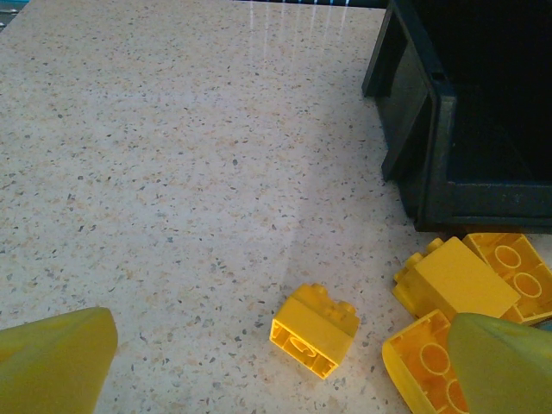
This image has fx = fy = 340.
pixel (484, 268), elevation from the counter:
31 mm
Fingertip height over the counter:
74 mm
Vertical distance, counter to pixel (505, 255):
20 mm
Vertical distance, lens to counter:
170 mm
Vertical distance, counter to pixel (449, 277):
31 mm
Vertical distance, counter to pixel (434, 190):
44 mm
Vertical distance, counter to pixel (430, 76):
78 mm
